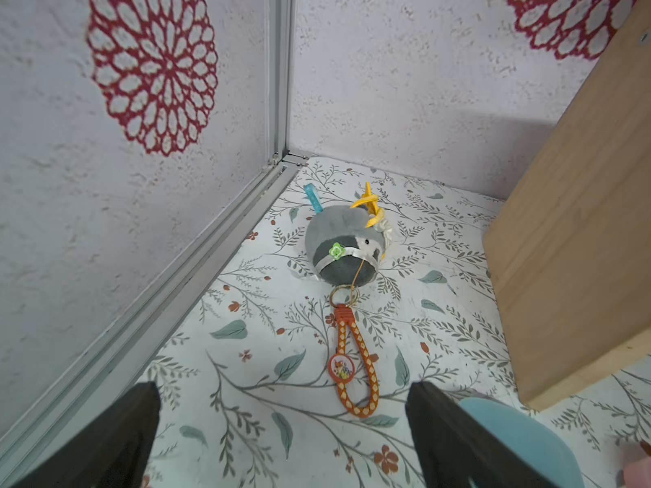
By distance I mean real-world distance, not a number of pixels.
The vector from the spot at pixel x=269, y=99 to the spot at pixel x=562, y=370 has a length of 43.6 cm.
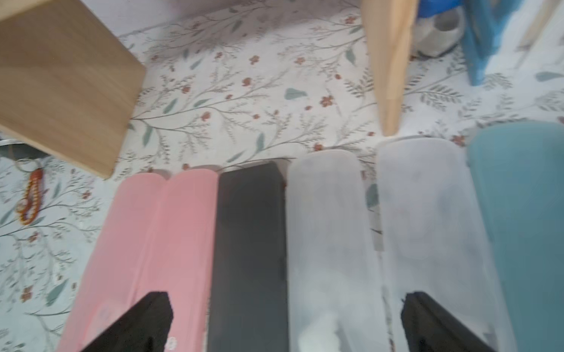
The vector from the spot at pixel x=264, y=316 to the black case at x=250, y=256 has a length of 4.9 cm.
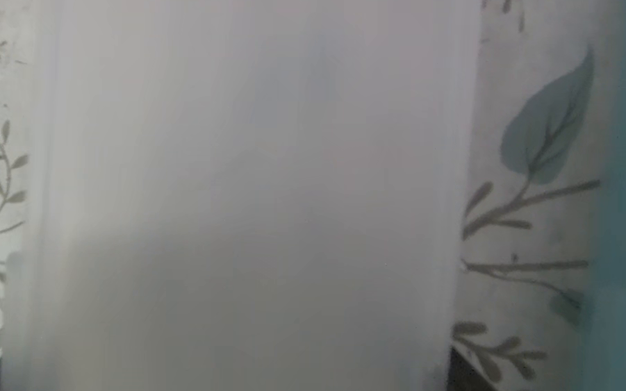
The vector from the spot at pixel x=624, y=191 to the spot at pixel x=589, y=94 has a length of 2.1 cm.
